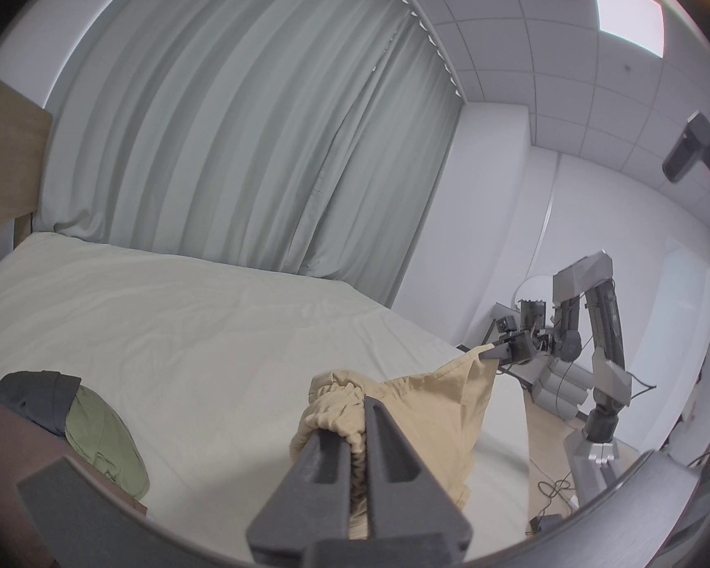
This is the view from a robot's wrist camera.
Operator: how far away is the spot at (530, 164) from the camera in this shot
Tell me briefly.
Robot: Estimated at 6.6 ft.
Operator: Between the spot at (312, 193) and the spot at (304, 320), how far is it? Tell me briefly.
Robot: approx 2.8 ft
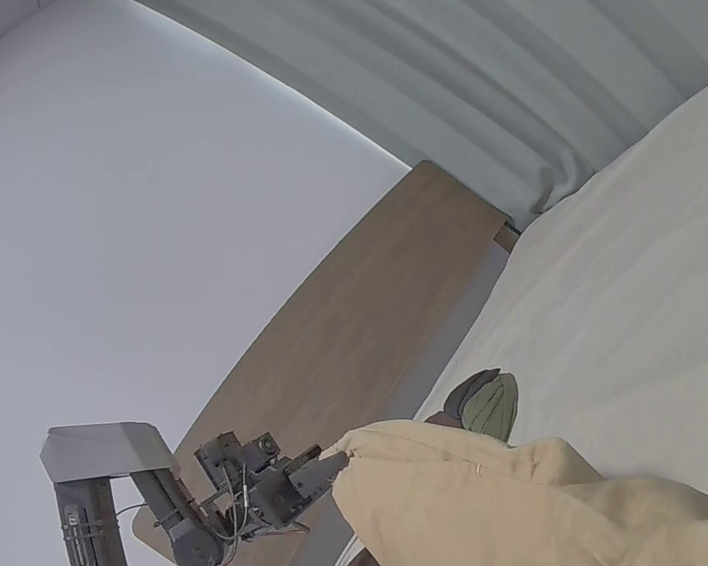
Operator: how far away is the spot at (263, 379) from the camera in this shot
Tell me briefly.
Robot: Estimated at 3.6 ft.
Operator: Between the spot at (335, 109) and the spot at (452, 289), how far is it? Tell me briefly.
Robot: approx 2.8 ft
